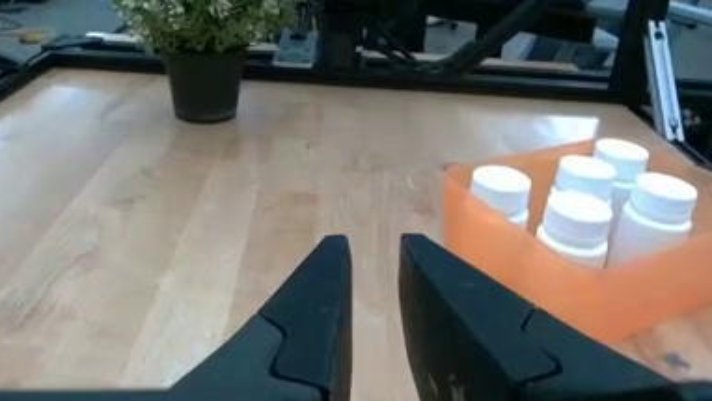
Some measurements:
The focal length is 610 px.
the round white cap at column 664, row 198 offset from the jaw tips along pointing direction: 23.2 cm
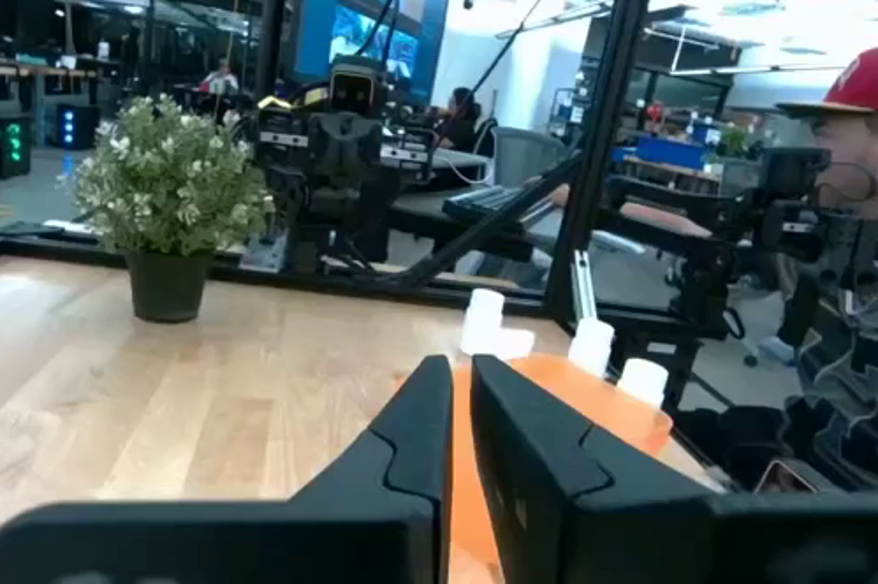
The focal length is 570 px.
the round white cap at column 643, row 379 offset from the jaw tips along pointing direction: 30.3 cm
